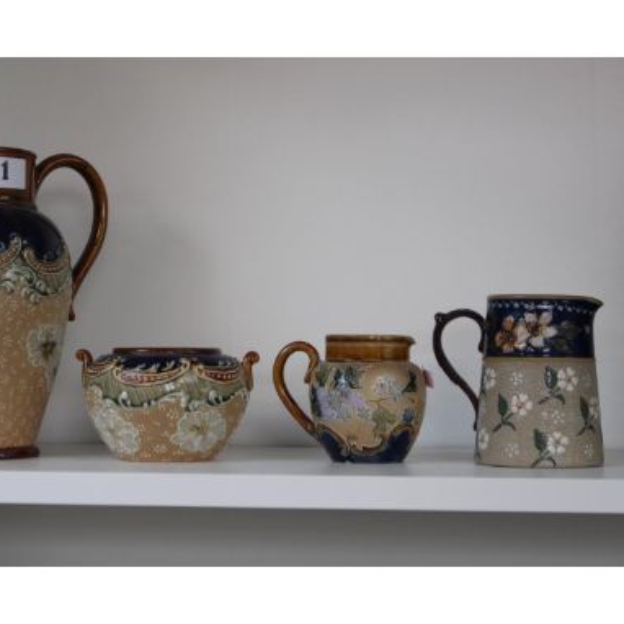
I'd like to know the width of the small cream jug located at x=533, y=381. 0.13 m
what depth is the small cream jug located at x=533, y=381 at 1.43 m
